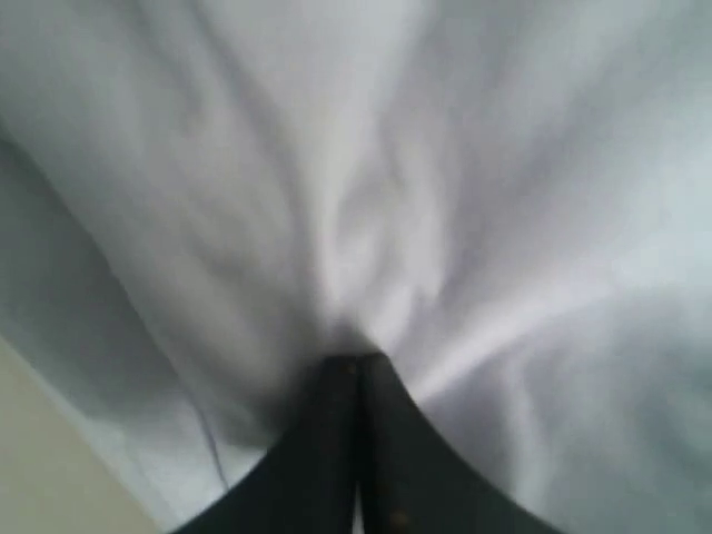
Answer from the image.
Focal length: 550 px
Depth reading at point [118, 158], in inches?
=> 3.7 inches
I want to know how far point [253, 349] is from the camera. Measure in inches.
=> 4.2 inches
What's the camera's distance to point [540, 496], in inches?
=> 4.9 inches
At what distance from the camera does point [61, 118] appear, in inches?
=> 3.6 inches
